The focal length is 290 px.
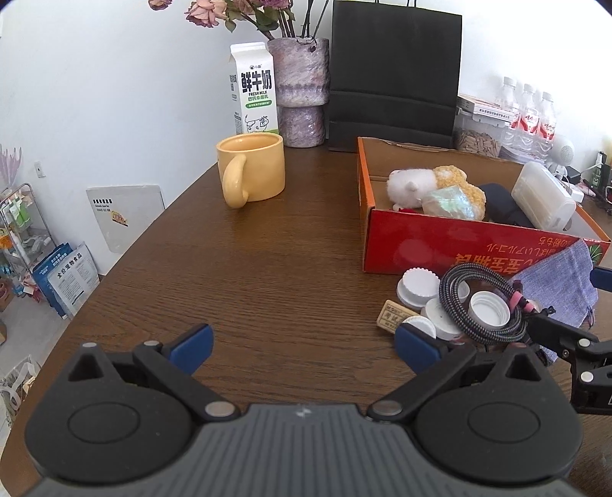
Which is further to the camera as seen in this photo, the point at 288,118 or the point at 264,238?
the point at 288,118

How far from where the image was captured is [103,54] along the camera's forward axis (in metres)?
0.559

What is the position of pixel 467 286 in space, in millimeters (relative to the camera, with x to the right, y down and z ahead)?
(154, 29, 237)

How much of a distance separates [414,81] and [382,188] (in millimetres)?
254

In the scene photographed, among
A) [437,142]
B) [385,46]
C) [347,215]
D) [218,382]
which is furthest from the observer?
[437,142]

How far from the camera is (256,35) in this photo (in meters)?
0.518

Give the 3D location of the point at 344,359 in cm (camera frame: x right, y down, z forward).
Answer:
(3.0, 7.6, 20.0)

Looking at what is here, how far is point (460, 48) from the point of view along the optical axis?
0.369 m

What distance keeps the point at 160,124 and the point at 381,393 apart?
0.856 metres

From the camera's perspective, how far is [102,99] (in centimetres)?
66.2

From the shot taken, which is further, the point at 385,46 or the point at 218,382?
the point at 385,46

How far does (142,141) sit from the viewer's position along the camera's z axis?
74.4 cm

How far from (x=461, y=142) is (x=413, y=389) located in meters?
0.584

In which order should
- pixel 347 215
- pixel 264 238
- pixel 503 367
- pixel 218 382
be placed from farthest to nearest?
pixel 347 215 > pixel 264 238 > pixel 218 382 > pixel 503 367

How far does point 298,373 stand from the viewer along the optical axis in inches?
7.53

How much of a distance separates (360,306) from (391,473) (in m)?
0.204

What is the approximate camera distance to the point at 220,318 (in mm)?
232

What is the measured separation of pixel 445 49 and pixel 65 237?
1735 millimetres

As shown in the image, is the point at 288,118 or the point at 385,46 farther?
the point at 288,118

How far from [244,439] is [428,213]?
0.290 metres

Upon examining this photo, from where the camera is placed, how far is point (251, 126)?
0.503m

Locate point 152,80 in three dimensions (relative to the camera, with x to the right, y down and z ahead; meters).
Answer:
(-0.432, -0.499, 0.618)

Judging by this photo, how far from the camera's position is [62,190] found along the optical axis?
0.932 m
